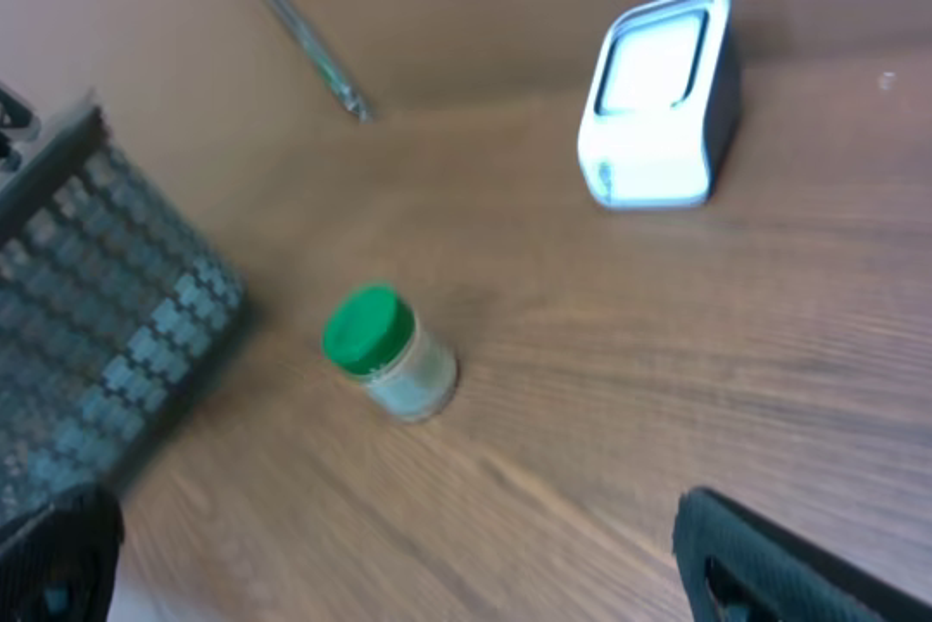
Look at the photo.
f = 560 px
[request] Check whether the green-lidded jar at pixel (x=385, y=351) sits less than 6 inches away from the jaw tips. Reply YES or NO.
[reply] NO.
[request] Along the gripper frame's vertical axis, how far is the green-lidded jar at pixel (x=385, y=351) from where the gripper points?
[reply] 4.2 inches down.
